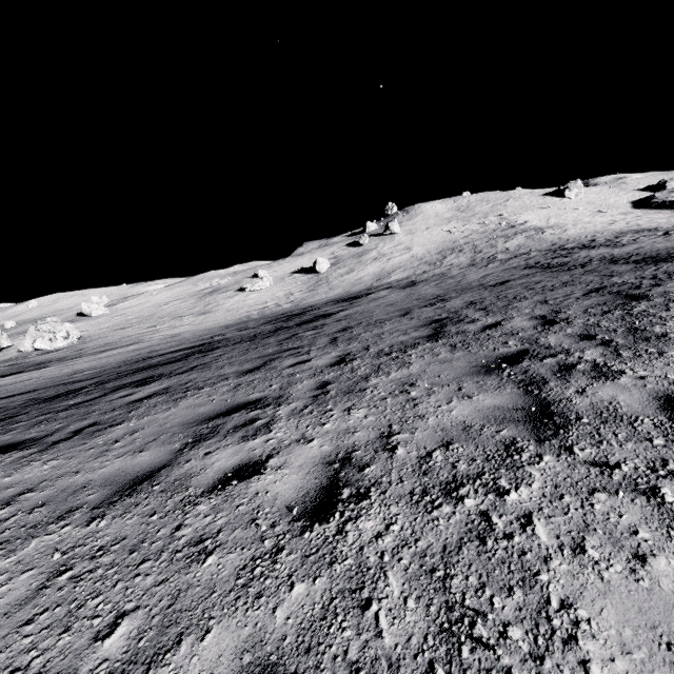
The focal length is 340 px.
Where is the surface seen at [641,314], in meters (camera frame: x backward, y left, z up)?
(-5.73, -5.18, 0.38)

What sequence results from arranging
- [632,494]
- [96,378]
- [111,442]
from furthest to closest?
[96,378]
[111,442]
[632,494]

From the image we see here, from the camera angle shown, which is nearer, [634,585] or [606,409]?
[634,585]

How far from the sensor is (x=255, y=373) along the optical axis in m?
7.22

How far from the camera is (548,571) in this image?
181 centimetres

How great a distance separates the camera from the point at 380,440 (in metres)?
3.43

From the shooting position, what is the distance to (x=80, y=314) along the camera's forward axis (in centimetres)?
5103

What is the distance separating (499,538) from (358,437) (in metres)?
1.70

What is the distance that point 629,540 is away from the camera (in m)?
1.88

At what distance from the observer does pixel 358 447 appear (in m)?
3.39

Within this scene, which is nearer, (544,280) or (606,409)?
(606,409)

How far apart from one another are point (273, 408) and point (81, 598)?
2846 millimetres

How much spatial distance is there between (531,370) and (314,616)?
3.82 metres

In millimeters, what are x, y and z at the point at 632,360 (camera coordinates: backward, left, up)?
(-4035, -3537, -284)

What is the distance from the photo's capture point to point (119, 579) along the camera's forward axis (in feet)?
7.55

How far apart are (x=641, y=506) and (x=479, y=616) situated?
4.25ft

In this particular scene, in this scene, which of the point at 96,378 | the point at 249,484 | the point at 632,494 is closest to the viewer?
the point at 632,494

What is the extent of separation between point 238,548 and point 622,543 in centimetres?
237

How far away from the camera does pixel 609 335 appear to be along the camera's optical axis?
16.5 feet

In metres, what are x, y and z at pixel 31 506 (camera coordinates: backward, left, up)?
(-3.47, 3.15, -1.74)

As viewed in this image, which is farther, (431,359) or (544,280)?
(544,280)

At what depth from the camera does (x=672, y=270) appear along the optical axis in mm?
9023

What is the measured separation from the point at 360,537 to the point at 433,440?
1.29 meters
